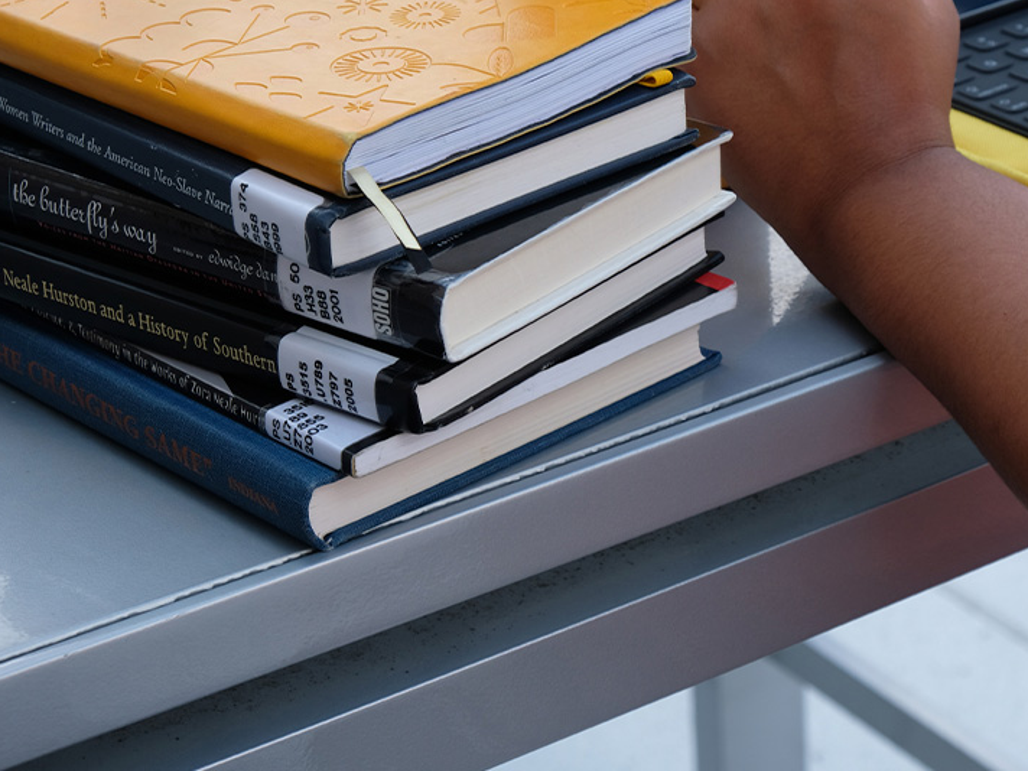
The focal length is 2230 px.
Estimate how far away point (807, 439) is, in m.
0.74
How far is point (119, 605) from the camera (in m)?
0.65
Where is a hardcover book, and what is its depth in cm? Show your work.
Location: (396, 446)
Opposite edges: (49, 319), (731, 308)
Apparent size = √((731 − 49)² + (319 − 308)²) = 682 px
Actual size ≈ 21.0 cm
Distance = focal length × actual size ÷ apparent size = 2230 × 21.0 ÷ 682 = 68.7 cm
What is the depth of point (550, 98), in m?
0.67
